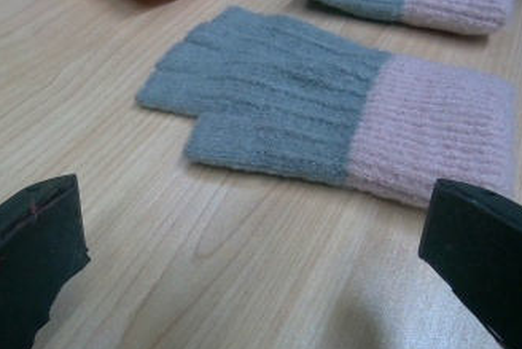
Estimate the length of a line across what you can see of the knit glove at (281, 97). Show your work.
Physical span ~ 15.6 cm
Opposite edges: (155, 72), (511, 143)
Apparent span = sqrt((511 - 155)**2 + (143 - 72)**2) = 363 px
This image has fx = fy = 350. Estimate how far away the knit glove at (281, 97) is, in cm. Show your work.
Distance = focal length * physical span / apparent span = 350 * 15.6 / 363 = 15.0 cm
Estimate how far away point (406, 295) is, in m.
0.11
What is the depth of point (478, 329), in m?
0.10
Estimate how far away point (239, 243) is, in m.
0.12
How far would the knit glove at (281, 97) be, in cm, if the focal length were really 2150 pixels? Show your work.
Distance = focal length * physical span / apparent span = 2150 * 15.6 / 363 = 92.4 cm
